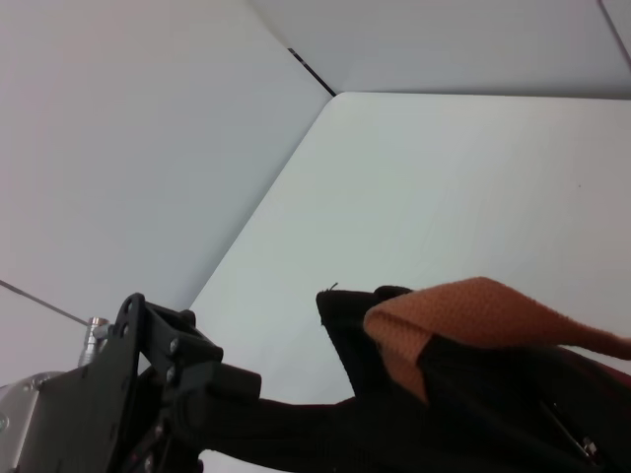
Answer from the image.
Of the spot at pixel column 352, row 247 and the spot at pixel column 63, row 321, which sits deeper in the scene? The spot at pixel column 63, row 321 is more distant.
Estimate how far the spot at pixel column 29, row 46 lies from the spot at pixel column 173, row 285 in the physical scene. My estimate is 30.9 centimetres.
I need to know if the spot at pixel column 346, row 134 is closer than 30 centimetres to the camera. no
